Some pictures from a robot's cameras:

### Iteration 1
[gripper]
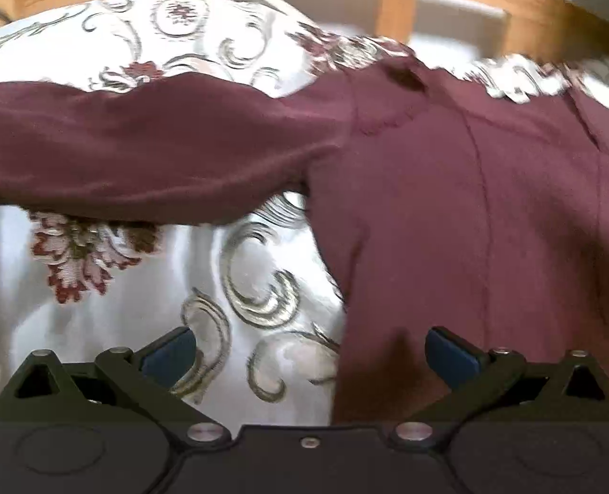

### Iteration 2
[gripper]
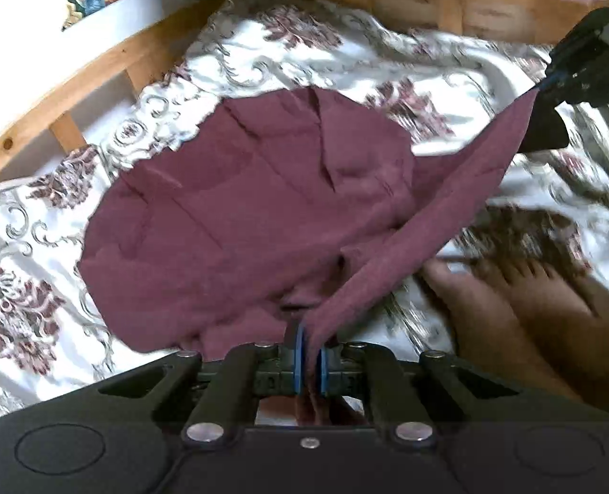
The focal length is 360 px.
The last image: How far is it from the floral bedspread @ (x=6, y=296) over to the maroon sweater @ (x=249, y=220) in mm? 357
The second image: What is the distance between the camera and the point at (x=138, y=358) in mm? 338
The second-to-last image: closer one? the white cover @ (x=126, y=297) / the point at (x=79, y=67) white cover @ (x=126, y=297)
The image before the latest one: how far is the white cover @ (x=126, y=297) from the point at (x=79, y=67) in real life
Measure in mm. 189
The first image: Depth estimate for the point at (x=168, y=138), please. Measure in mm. 210
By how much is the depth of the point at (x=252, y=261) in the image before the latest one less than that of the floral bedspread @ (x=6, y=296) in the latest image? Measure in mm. 140
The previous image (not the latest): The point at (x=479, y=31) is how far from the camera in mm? 388
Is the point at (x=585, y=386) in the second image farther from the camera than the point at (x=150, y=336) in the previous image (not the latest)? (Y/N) Y
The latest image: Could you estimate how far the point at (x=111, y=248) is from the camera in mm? 411
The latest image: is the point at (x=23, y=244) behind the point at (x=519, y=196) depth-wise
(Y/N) Y
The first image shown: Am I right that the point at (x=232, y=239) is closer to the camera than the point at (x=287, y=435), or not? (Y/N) N
